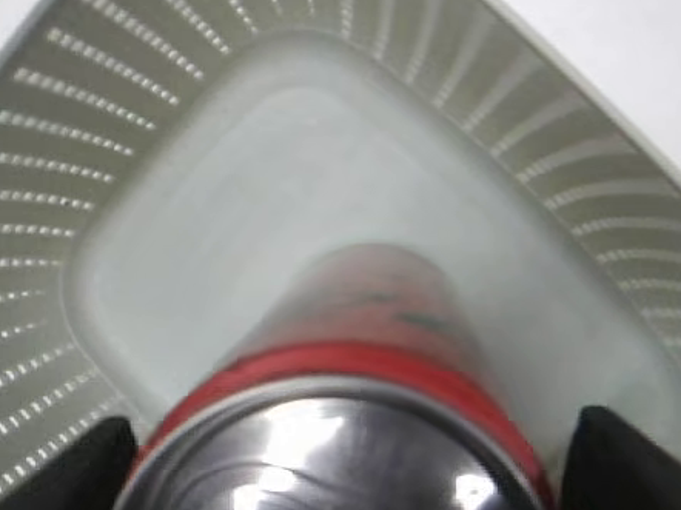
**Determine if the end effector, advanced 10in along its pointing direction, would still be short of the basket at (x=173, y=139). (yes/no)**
No.

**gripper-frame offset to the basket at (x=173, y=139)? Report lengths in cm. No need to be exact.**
left 5 / up 3 / forward 14

